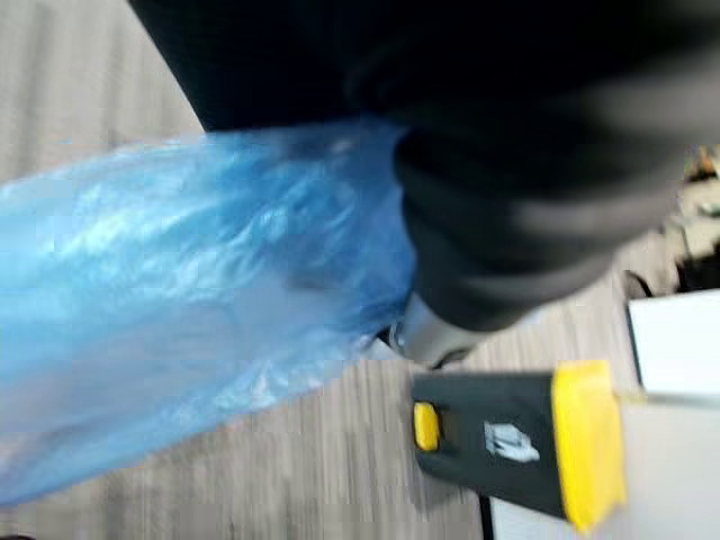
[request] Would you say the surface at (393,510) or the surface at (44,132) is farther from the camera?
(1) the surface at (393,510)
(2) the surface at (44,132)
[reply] 1
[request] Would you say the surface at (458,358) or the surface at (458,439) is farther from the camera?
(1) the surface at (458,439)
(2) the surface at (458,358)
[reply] 1
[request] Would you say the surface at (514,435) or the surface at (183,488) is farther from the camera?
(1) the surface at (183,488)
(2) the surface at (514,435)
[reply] 2
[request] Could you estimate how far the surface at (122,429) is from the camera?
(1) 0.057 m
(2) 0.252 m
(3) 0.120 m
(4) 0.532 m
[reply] 3
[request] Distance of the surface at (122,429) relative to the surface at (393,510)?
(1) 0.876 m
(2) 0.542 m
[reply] 1
